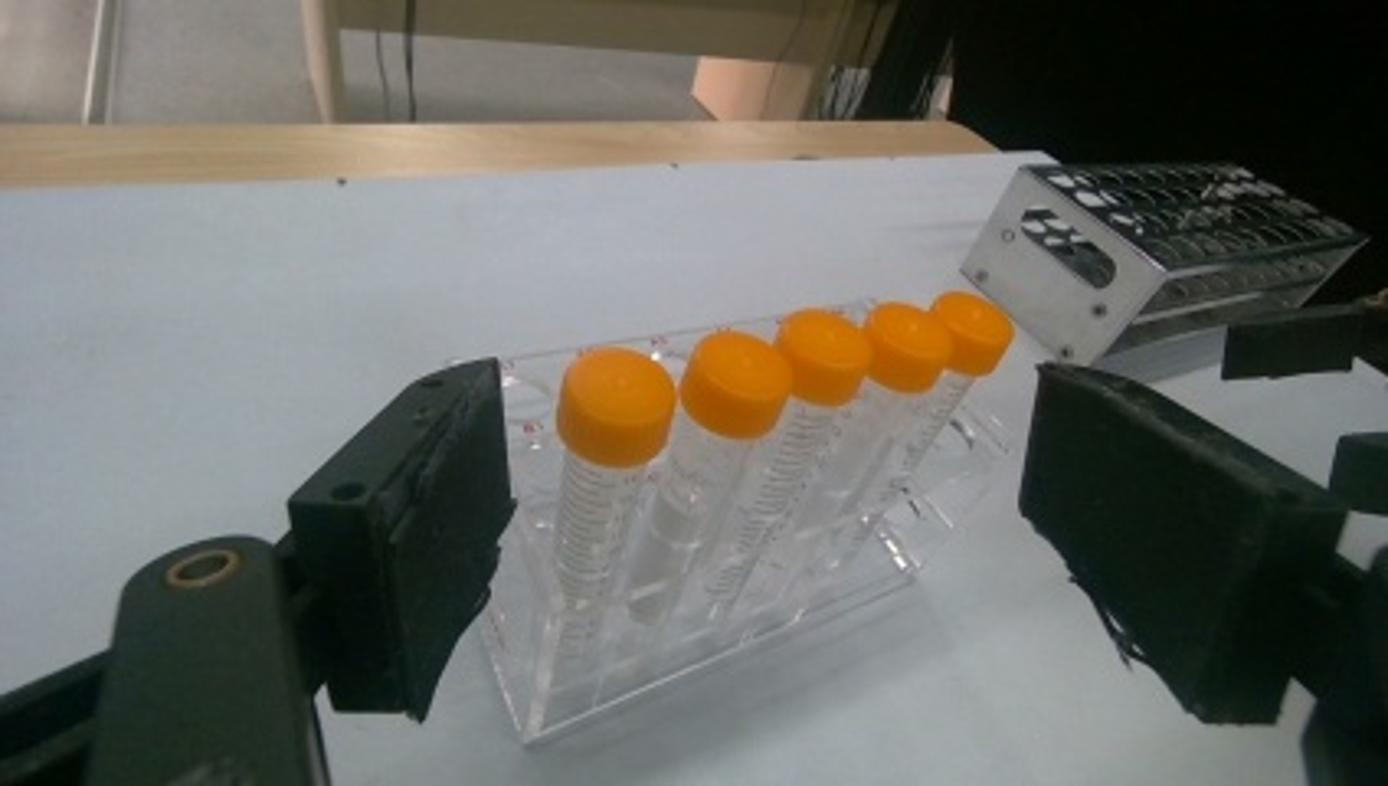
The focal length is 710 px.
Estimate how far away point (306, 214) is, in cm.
33.7
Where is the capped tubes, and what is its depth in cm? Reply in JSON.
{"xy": [738, 384], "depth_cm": 13.5}
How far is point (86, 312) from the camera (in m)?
0.264
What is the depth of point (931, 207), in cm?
50.6
